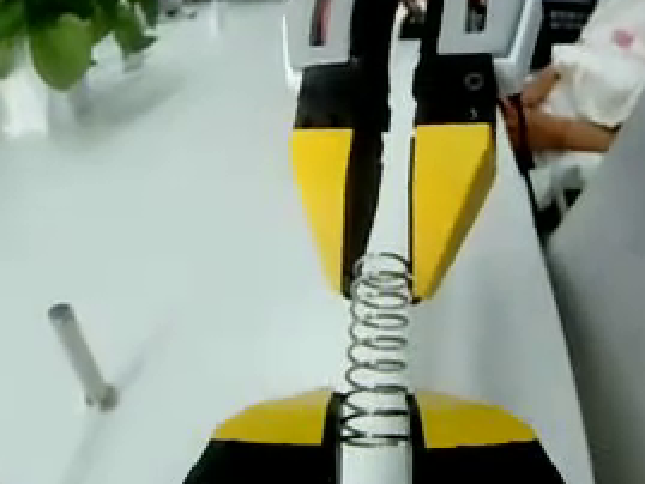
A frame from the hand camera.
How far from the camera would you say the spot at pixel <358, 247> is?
Maybe 148 mm.
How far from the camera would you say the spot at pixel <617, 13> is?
Maybe 808 mm.
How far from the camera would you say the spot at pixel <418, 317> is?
Maybe 275 mm.
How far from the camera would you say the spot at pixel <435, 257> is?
Maybe 134 mm.
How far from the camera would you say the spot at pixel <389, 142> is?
Maybe 487 mm.
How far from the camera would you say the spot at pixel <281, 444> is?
Maybe 90 mm.
